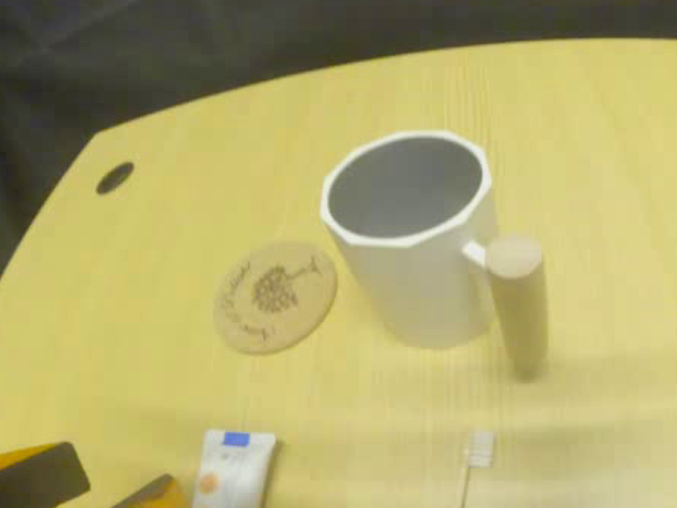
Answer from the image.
What is the depth value of the cup at (414, 248)? (Unit: cm) No need to be exact.
About 19 cm.
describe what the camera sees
A light wood table with a white mug, a round printed coaster, a white tube and a toothbrush, with the gripper tips at the lower left.
Is pixel (85, 14) more than 38 cm from where the picture was taken?
Yes.
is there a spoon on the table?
No, no spoon visible.
What margin of depth does the coaster at (276, 297) have over the toothpaste at (227, 499)? (Unit: cm) No need to be exact.
About 9 cm.
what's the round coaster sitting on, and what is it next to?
The coaster is on the wooden table, next to the white mug.
